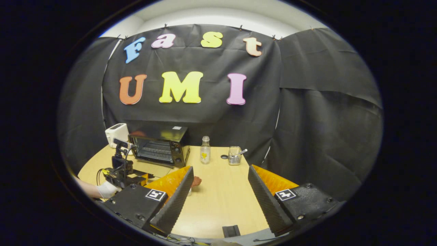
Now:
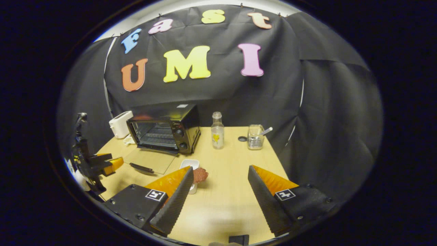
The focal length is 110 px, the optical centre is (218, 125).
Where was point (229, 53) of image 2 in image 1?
[219, 81]
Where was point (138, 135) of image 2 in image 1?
[136, 148]
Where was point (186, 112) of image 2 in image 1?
[181, 134]
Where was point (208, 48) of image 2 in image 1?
[201, 74]
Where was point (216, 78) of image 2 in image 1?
[205, 104]
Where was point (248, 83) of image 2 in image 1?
[232, 110]
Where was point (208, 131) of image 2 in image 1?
[197, 149]
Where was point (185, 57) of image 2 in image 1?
[181, 81]
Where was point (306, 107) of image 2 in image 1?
[280, 131]
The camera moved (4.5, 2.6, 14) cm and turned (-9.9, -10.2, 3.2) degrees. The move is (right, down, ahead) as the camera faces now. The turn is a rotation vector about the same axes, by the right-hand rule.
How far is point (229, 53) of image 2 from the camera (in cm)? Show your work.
In image 1: (219, 81)
Lens distortion: too large to triangulate
Depth ~ 59.4 cm
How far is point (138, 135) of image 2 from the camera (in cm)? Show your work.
In image 1: (136, 148)
Lens distortion: too large to triangulate
Depth ~ 47.7 cm
